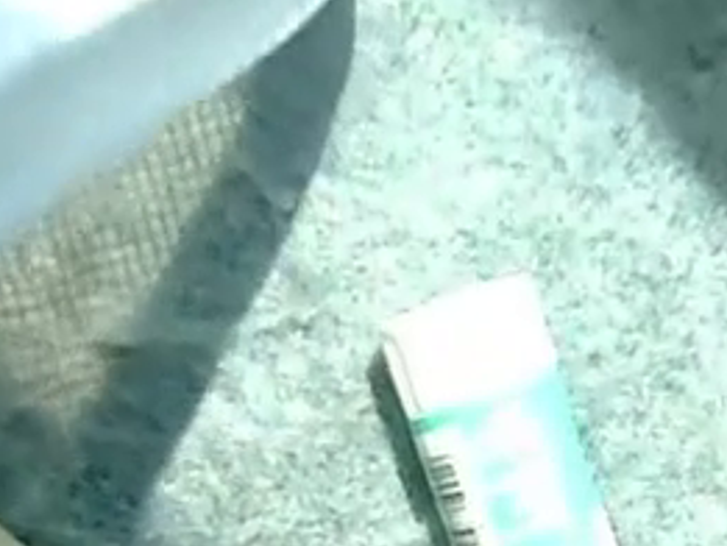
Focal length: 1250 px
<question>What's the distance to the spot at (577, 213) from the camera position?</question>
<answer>~16.7 cm.</answer>
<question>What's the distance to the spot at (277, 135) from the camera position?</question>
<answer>~16.7 cm.</answer>
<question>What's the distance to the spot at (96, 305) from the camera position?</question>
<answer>~16.5 cm.</answer>
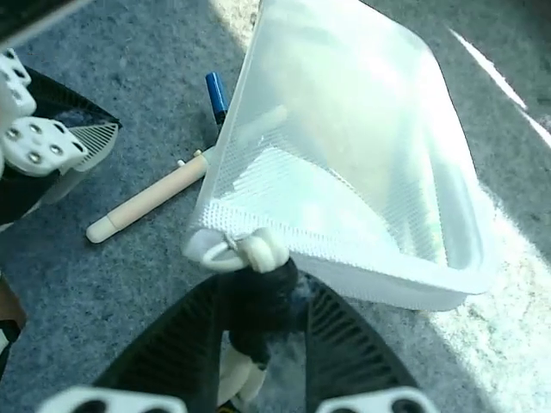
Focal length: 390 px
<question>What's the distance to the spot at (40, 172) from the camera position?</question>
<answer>~14.1 cm.</answer>
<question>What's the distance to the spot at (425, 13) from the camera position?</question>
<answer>~30.5 cm.</answer>
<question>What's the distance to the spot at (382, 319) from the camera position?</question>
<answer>~23.8 cm.</answer>
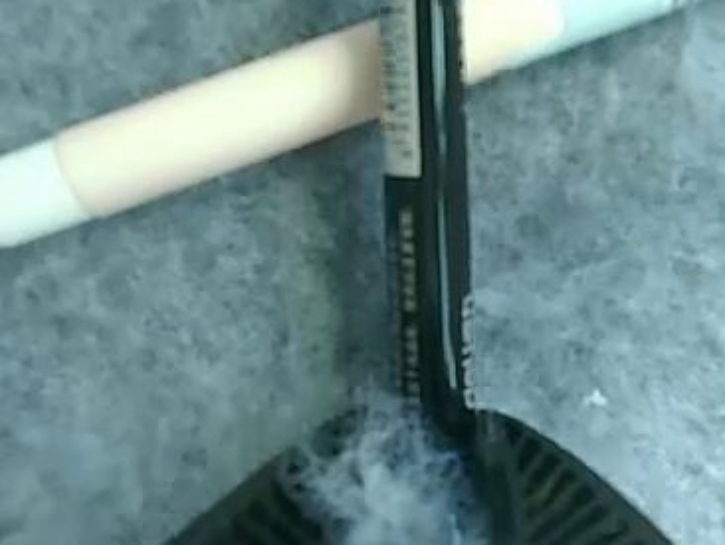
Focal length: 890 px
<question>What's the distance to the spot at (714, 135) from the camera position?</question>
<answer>~12.3 cm.</answer>
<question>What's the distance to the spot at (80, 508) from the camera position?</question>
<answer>~13.1 cm.</answer>
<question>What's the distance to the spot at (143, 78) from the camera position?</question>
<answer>~12.5 cm.</answer>
